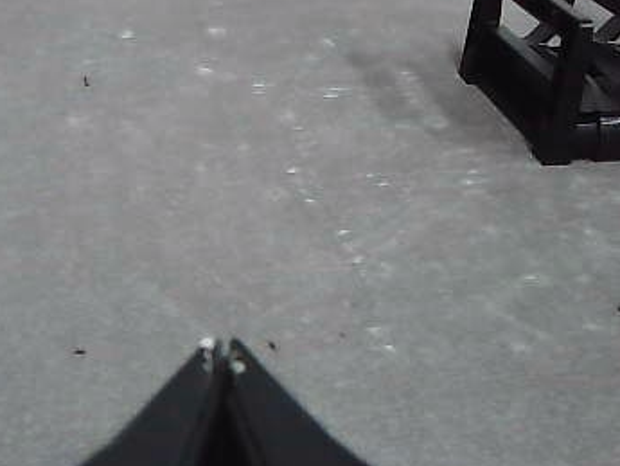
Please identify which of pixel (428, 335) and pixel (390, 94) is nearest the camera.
Pixel (428, 335)
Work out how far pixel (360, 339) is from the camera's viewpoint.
324 millimetres
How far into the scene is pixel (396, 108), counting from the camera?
501 millimetres
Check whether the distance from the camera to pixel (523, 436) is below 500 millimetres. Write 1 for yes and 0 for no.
1
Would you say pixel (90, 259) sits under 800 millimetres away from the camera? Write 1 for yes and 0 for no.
1
